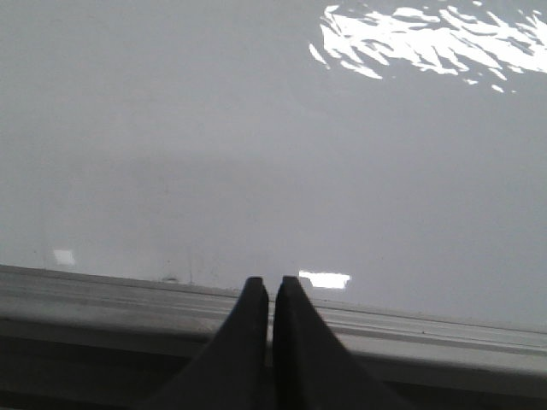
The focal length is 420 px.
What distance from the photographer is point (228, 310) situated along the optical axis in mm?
162

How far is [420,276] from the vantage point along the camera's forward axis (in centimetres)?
17.1

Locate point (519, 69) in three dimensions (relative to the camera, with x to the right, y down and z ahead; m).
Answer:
(0.104, -0.050, 0.180)

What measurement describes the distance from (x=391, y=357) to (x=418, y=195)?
64 mm

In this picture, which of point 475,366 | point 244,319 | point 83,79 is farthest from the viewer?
point 83,79

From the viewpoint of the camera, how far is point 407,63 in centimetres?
18.0

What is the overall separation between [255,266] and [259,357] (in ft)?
0.324

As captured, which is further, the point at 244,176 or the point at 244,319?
the point at 244,176

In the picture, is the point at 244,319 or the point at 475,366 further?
the point at 475,366

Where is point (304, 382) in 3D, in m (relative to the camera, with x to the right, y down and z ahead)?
(0.005, 0.031, 0.068)

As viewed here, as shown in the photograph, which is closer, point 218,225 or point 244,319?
point 244,319

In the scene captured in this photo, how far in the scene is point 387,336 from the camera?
165 millimetres

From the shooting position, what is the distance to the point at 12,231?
176mm

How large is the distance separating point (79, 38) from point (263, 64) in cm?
8.1

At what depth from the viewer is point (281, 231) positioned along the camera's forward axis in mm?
175

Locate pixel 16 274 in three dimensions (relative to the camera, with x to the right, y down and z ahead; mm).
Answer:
(-100, 34, 166)

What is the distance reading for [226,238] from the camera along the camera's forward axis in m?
0.175

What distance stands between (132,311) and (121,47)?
11.1 cm

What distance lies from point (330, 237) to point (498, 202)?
0.070m

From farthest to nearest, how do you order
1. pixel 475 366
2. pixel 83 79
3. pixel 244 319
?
1. pixel 83 79
2. pixel 475 366
3. pixel 244 319

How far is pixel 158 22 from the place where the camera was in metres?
0.186

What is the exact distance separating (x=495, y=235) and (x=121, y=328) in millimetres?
150

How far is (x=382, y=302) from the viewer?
17.1cm
